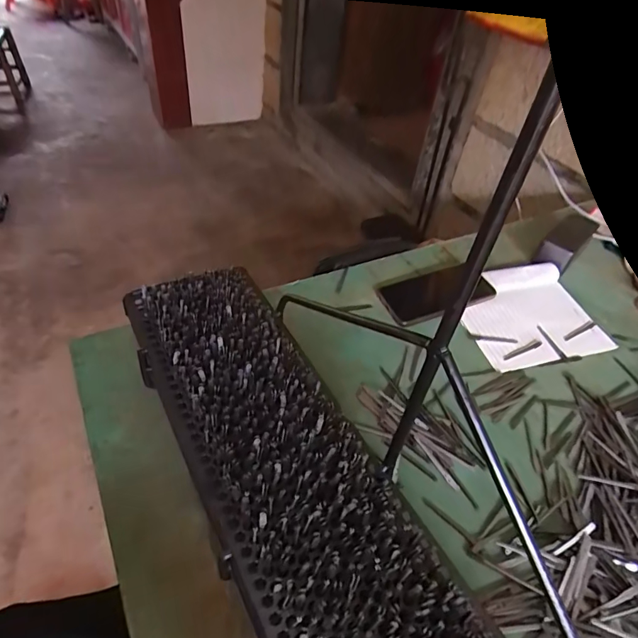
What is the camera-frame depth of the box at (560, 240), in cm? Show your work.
Edges: (577, 212), (537, 263)
True size across the line of sight ~ 10.7 cm
Size in pixels = sqrt((577 - 537)**2 + (263 - 212)**2) = 65 px
Focal length ~ 450 px
Distance from the camera = focal length * true size / size in pixels = 450 * 10.7 / 65 = 74.1 cm
